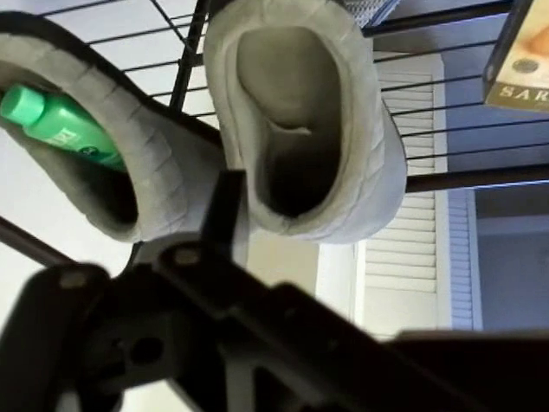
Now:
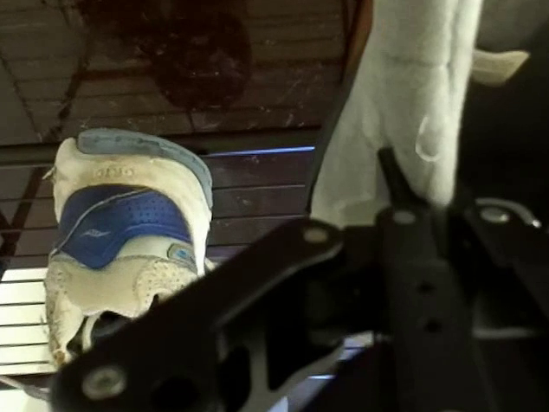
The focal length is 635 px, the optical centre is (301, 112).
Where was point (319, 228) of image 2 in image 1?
on the gripper
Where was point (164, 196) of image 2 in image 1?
out of view
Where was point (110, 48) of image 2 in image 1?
out of view
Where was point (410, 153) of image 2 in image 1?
moved
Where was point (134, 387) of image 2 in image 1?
on the gripper
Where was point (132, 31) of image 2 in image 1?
out of view
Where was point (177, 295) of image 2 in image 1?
on the gripper
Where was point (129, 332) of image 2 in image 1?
on the gripper
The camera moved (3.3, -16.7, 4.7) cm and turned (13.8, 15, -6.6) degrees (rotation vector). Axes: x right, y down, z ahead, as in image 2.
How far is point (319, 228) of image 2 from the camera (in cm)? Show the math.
In image 1: it moves with the camera, so can't triangulate
Depth by eye ≈ 12.0 cm
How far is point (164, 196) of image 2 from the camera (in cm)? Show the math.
In image 1: out of view, so can't triangulate
Depth by eye ≈ 34.0 cm
